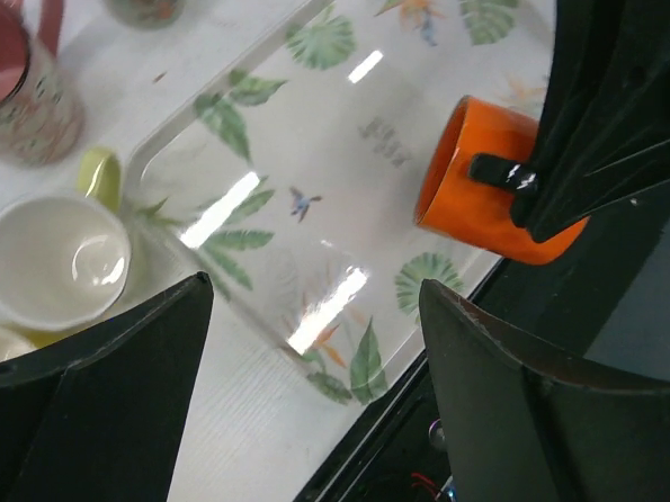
Operator: For someone standing behind the camera and looking the same way, is the yellow handle to their right or left?
Robot: left
Operator: Hauling the yellow handle over to the orange mug @ [469, 209], which side of the yellow handle is the leading side, right or left?
Robot: right
Operator: Which side of the orange mug @ [469, 209], right or left, should a spoon go if it must sit between the orange mug @ [469, 209] and the pink mug @ [26, 110] in the picture?
Robot: left
